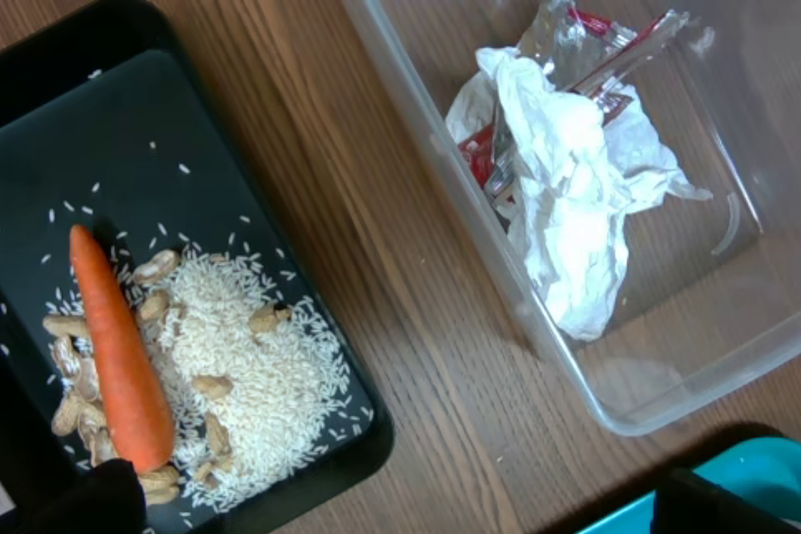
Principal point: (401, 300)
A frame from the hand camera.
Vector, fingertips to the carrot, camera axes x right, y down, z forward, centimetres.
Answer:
(-14.1, 1.3, 18.6)
